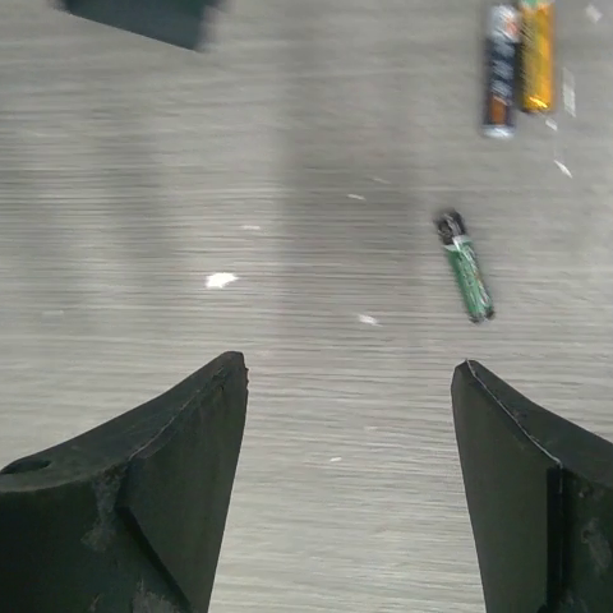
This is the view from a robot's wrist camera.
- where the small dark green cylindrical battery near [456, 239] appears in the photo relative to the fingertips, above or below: above
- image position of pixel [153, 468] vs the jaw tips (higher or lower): lower
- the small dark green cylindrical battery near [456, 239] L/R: right
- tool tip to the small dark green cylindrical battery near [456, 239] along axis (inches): 3.0
